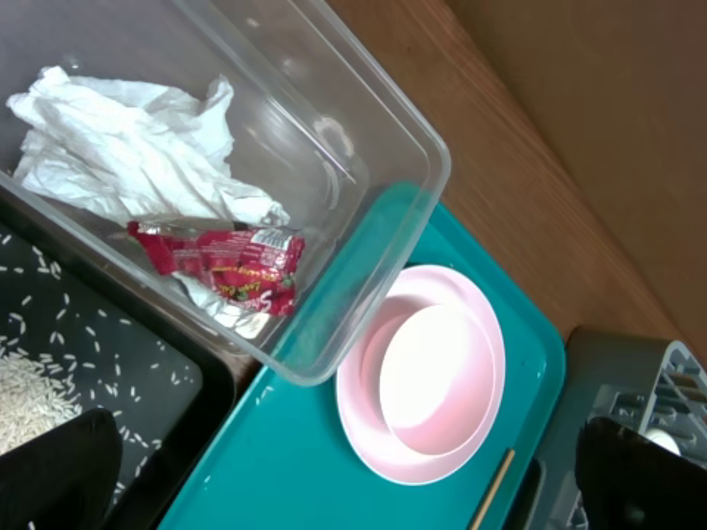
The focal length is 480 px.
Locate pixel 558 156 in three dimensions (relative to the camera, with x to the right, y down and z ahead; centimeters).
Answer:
(23.8, -12.5, 55.3)

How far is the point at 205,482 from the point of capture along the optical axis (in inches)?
12.89

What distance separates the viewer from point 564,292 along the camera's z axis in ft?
1.809

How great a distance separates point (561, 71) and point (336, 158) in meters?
0.254

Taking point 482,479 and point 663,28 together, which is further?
point 482,479

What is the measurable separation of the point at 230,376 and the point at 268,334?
0.128ft

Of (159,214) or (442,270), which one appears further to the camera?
(442,270)

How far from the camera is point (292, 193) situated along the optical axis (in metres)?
0.371

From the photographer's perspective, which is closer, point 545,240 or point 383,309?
point 383,309

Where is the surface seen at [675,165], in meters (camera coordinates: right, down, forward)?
(0.323, -0.100, 0.478)

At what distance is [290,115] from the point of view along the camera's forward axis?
371 mm

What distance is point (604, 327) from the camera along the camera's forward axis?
592 mm

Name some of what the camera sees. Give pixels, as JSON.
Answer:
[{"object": "clear tub", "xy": [379, 133]}]

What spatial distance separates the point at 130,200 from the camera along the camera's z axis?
0.277m

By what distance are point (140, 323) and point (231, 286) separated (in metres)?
0.067

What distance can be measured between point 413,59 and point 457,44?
0.204ft

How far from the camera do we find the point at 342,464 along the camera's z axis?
15.24 inches

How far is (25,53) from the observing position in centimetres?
28.3
